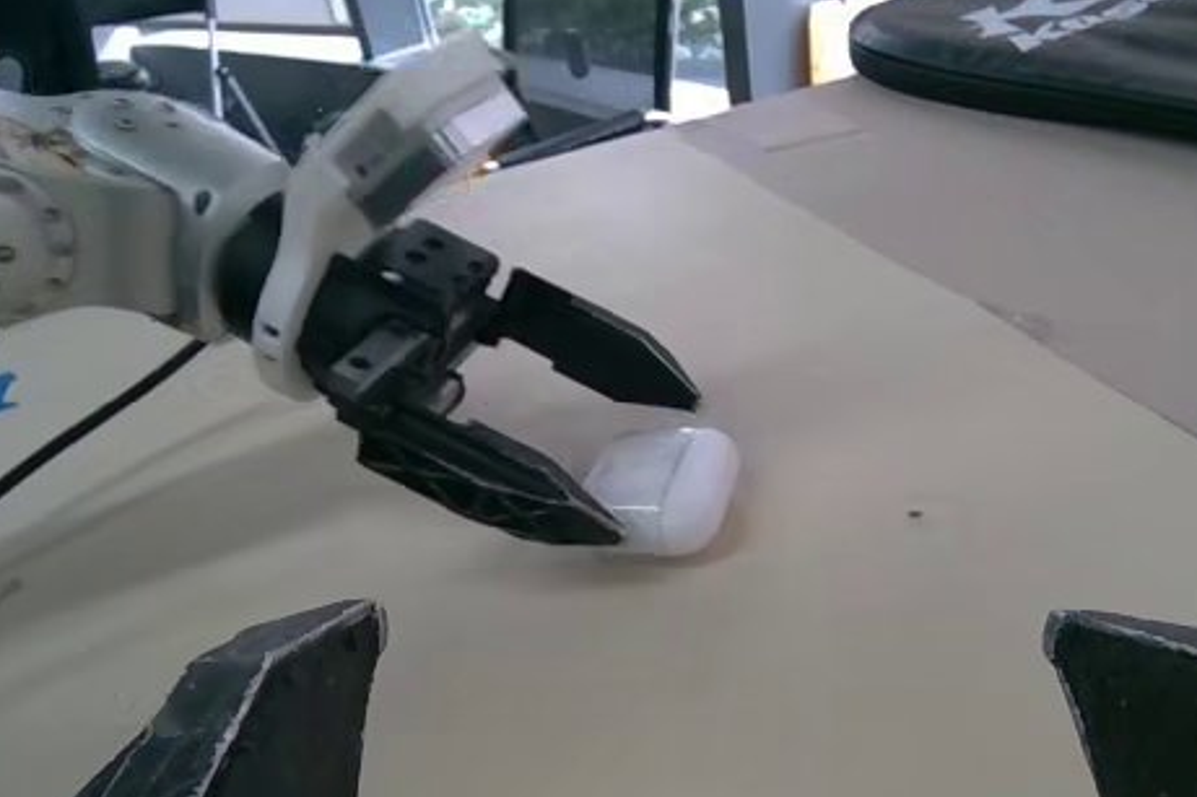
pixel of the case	<671, 484>
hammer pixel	Not in the image.
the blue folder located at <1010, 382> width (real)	No blue folder in view.
